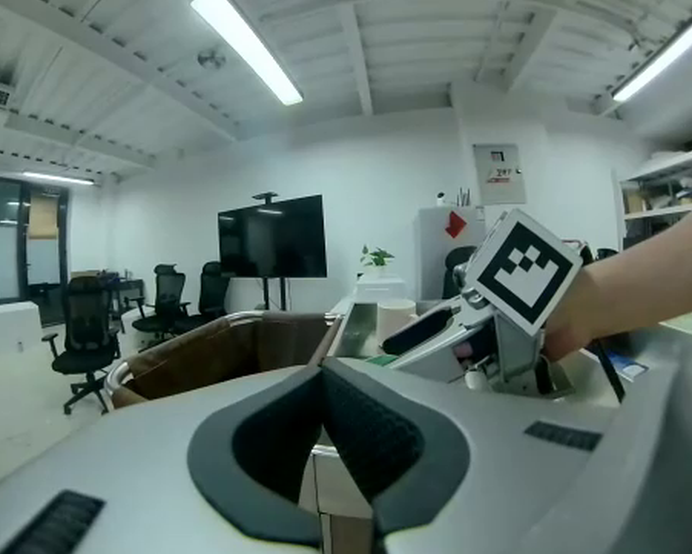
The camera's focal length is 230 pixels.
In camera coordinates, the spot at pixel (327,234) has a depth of 96 inches.
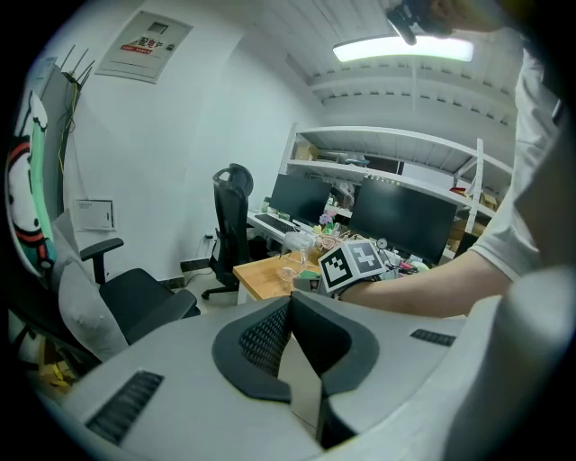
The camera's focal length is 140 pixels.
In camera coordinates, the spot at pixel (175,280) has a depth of 38 inches.
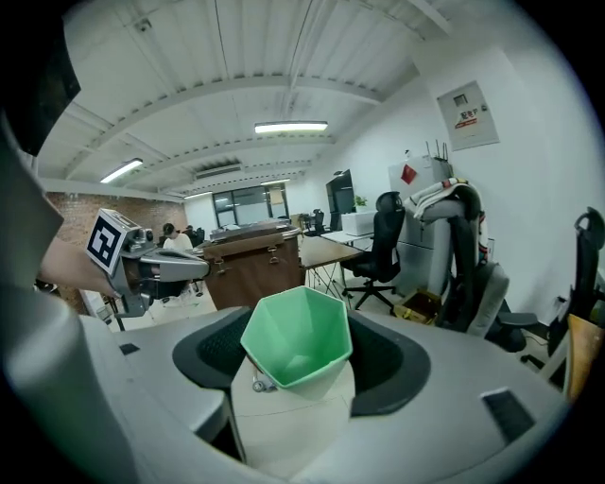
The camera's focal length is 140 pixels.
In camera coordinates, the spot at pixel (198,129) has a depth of 73 inches.
